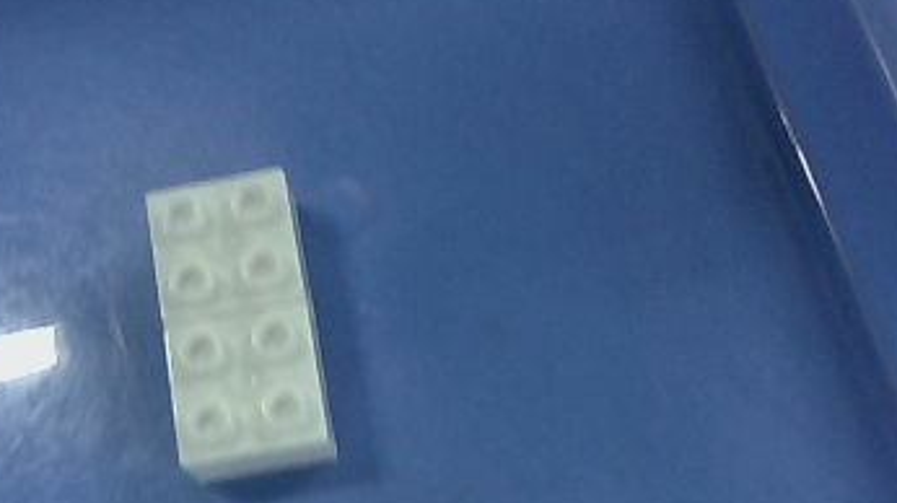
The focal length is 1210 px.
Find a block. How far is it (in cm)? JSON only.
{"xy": [234, 302], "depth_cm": 26.2}
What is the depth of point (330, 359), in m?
0.28
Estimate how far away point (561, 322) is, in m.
0.28
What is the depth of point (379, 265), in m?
0.28
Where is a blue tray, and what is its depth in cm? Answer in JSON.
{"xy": [729, 486], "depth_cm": 26.2}
